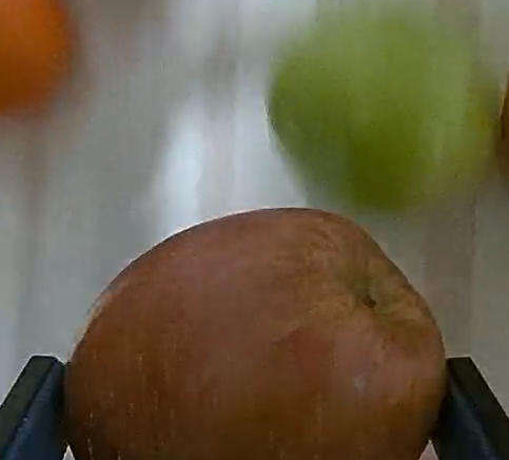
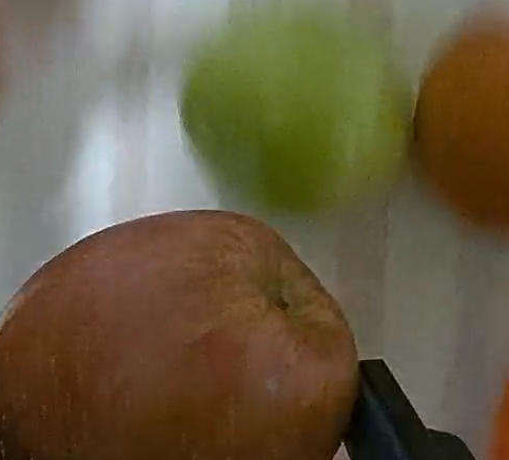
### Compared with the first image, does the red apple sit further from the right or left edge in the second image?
right

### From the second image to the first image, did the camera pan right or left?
left

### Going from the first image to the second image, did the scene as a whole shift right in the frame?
no

